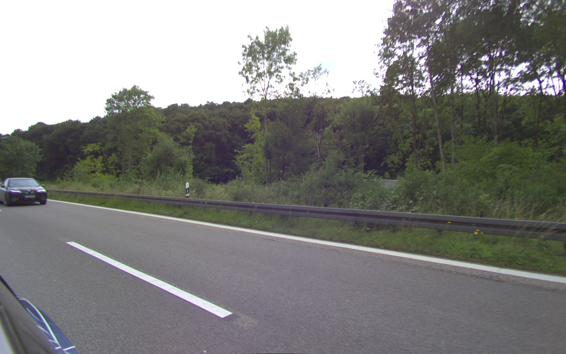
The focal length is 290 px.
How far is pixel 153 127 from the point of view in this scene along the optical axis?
54693 mm

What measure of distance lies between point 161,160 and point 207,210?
3332 centimetres

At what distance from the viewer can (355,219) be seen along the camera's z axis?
7.26 m

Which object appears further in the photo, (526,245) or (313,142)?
(313,142)

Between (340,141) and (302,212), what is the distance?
1946cm

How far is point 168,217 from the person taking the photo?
12200 millimetres

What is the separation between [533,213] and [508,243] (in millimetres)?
2883

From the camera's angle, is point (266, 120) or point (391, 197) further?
point (266, 120)

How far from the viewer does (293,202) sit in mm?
9995

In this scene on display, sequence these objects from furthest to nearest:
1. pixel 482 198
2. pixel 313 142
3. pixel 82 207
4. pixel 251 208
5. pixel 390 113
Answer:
pixel 390 113, pixel 313 142, pixel 82 207, pixel 251 208, pixel 482 198

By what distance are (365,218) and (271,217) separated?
3.25 m

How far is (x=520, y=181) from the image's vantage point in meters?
8.08

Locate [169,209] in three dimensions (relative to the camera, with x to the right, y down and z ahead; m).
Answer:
(-5.14, 1.52, 13.86)

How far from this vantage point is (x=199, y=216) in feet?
37.3

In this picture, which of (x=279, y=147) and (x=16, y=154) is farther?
(x=16, y=154)

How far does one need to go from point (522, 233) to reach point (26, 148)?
92.5 meters

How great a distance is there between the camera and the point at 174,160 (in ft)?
144

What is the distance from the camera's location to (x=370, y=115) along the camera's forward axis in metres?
25.9

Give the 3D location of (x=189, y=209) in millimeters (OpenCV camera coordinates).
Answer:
(-3748, 1346, 12363)

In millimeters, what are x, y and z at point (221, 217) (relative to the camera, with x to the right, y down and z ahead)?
(-2035, 1448, 10483)

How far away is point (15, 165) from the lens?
7264 cm

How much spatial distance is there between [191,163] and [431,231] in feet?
134

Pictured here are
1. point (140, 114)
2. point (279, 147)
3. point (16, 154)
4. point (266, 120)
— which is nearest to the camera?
point (279, 147)
